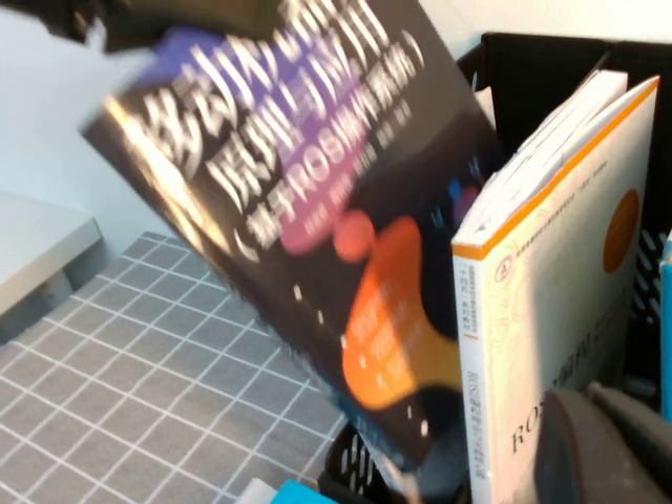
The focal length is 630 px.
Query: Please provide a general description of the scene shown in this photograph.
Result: A book with a dark cover, white Chinese lettering and purple and orange shapes is tilted at an angle near a black perforated container. A white book with an orange edge stands upright beside it. A grey surface with a white grid pattern is visible to the left, and dark, blurred objects appear at the edges of the view.
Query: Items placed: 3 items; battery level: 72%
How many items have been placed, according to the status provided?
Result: According to the status, 3 items have been placed.
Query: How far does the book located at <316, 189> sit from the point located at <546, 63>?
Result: Roughly 0.252 m.
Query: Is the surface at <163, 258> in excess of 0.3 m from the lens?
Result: yes
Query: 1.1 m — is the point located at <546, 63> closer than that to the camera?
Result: yes
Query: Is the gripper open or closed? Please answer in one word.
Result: Open
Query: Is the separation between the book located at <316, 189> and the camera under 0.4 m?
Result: yes
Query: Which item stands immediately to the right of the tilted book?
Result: A white book with an orange edge stands immediately to its right.
